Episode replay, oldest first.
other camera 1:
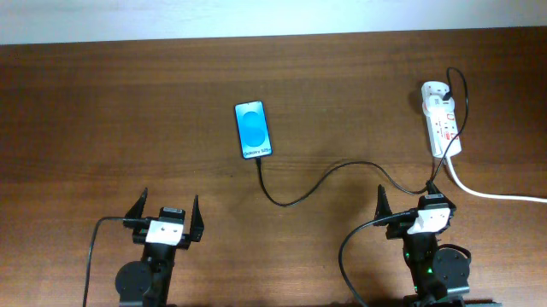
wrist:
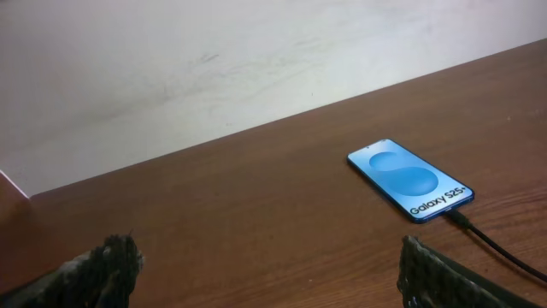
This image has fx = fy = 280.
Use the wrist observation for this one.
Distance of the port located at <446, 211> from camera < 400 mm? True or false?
true
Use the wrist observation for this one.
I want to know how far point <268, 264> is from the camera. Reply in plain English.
305 mm, roughly.
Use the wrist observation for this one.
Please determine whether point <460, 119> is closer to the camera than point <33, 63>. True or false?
true
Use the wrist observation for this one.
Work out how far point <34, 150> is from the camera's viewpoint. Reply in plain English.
About 609 mm from the camera.
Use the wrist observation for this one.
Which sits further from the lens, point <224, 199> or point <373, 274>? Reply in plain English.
Point <224, 199> lies farther out.
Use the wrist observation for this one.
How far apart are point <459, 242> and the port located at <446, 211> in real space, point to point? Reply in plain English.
approx 38 mm
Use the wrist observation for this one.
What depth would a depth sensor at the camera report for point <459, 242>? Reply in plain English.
Close to 264 mm.
